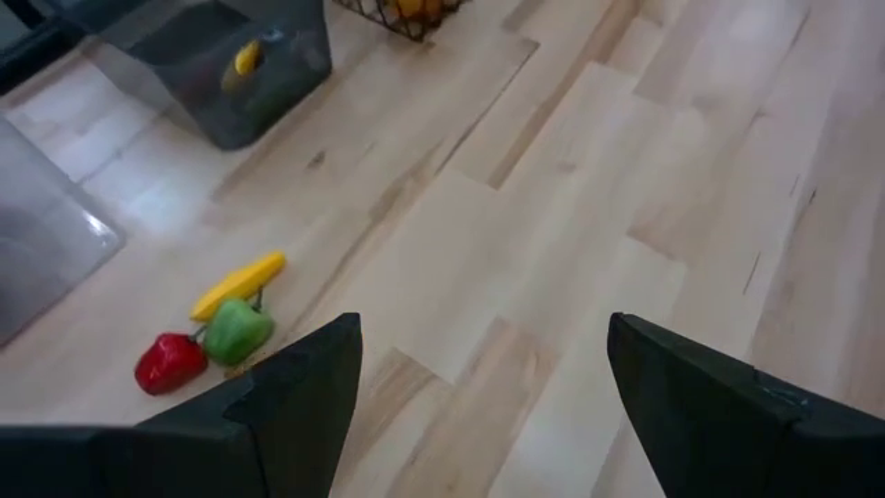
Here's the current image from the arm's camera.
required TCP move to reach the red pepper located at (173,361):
16cm to the left / 8cm down / 11cm forward
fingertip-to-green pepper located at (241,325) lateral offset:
12cm to the left
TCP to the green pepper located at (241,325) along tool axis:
12cm
